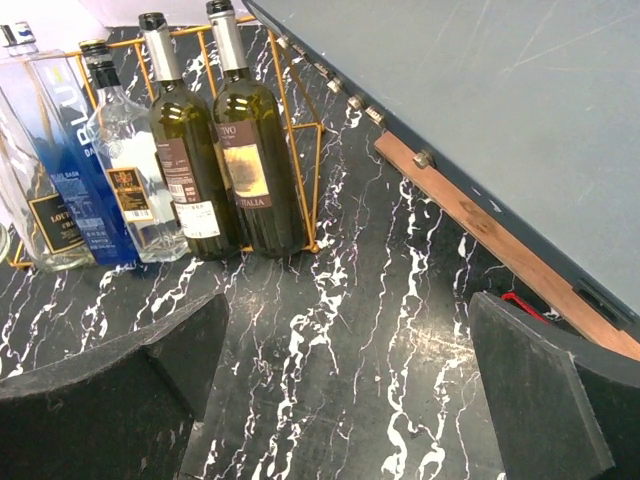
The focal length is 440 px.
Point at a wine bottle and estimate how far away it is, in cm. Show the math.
Pixel: (117, 124)
Edges: (93, 40), (159, 261)
Span in pixels = √((159 - 93)² + (261 - 40)²) = 231 px
Actual span ≈ 27.9 cm
Distance = focal length × actual span / span in pixels = 440 × 27.9 / 231 = 53.1 cm
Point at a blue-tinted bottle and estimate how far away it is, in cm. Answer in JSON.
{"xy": [41, 85], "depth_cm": 50.4}
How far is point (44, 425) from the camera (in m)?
0.06
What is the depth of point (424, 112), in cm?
25.5
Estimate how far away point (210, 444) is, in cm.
52.3
